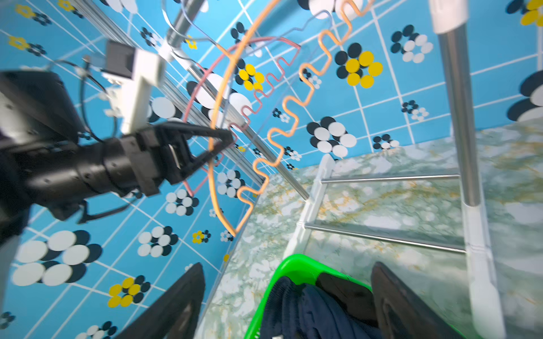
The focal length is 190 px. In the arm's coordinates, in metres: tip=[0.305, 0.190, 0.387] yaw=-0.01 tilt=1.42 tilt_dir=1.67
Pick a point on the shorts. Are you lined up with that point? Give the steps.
Shorts: at (308, 308)
Going straight down, the gripper lands: below the picture
Gap right in the picture ≈ -0.123 m
Gap up in the picture ≈ 0.077 m
Picture right, in the arm's axes = (cos(yaw), sin(yaw)) = (cos(-0.01), sin(-0.01)) = (1.000, -0.010)
Picture up, in the arm's axes = (-sin(yaw), cos(yaw)) = (0.010, 1.000)
Move = gap right × picture right + gap up × picture up = -0.123 × (1.000, -0.010) + 0.077 × (0.010, 1.000) = (-0.122, 0.078) m
Goal = tip + move = (0.305, 0.190) + (-0.122, 0.078) = (0.183, 0.268) m
Distance to move = √((-0.122)² + 0.078²) = 0.145 m
Lined up (within 0.02 m)? 0.145 ≥ 0.02, so no
